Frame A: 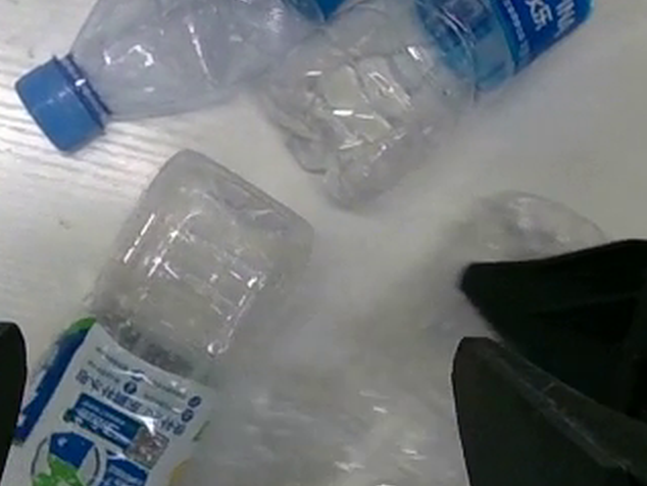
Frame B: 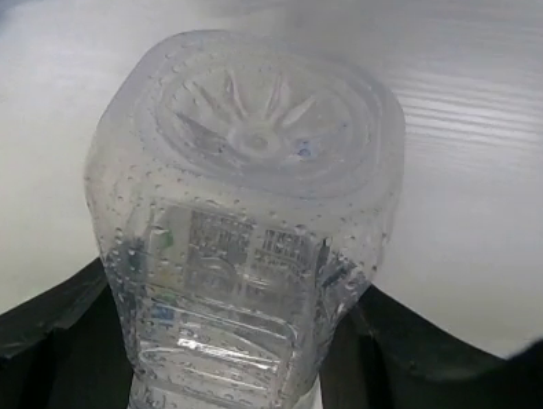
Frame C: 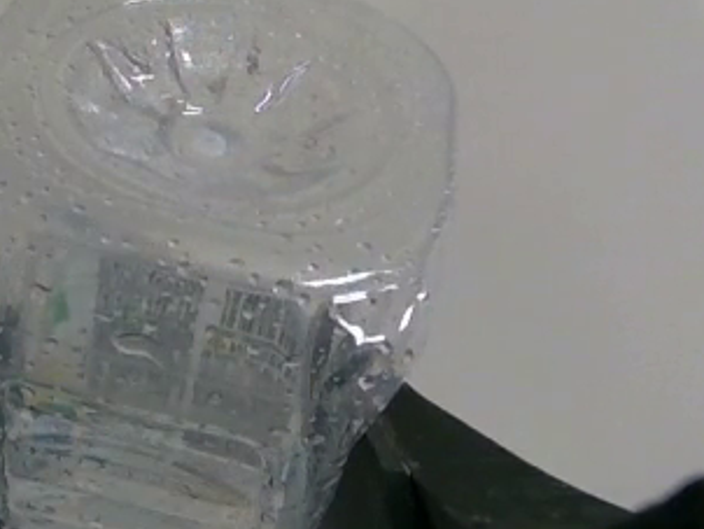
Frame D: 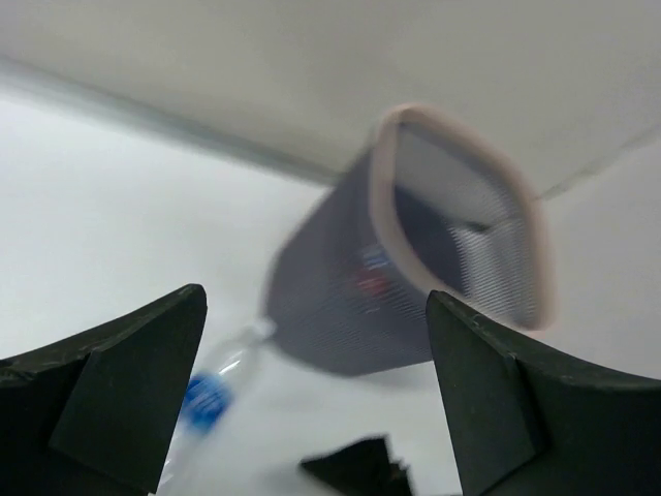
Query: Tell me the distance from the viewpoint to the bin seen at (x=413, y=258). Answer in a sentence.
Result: The depth is 32.9 centimetres.
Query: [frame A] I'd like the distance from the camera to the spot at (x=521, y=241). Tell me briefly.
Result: About 36.9 centimetres.
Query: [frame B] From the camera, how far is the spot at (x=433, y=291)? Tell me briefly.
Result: Around 35.1 centimetres.
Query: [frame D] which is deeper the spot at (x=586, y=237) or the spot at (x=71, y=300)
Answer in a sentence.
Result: The spot at (x=586, y=237) is further.
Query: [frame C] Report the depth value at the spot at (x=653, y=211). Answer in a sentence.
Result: It's roughly 69.9 centimetres from the lens.
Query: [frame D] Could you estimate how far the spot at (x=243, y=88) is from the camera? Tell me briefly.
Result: Close to 60.8 centimetres.
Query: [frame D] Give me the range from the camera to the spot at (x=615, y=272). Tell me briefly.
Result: 77.6 centimetres or so.
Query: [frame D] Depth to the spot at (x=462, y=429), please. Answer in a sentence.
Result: The depth is 10.9 centimetres.
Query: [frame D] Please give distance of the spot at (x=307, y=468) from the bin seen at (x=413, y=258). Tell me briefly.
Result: About 21.3 centimetres, straight-line.
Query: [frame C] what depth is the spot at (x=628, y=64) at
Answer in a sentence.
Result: It's roughly 69.8 centimetres from the lens.
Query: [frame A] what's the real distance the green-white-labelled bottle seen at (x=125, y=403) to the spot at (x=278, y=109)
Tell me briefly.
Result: Looks like 14.0 centimetres.
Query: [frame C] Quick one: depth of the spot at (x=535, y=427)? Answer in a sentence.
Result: The spot at (x=535, y=427) sits about 73.6 centimetres away.
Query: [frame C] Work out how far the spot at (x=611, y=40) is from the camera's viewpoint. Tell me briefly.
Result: 70.0 centimetres, roughly.
